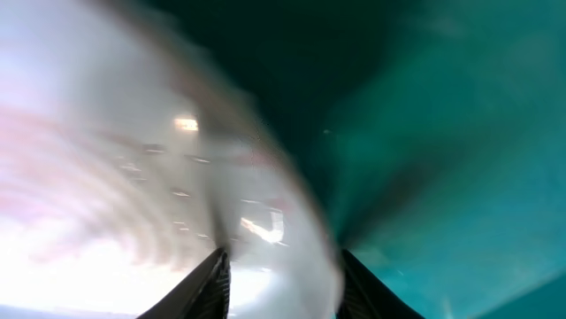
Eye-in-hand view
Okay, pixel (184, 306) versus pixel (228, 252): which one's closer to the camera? pixel (184, 306)
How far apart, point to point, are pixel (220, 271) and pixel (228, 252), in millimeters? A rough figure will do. 27
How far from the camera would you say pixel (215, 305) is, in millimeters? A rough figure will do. 78
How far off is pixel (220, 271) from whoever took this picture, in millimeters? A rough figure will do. 83
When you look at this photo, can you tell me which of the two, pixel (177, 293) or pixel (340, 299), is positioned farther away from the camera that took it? pixel (340, 299)
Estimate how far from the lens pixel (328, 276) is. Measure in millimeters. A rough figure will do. 106
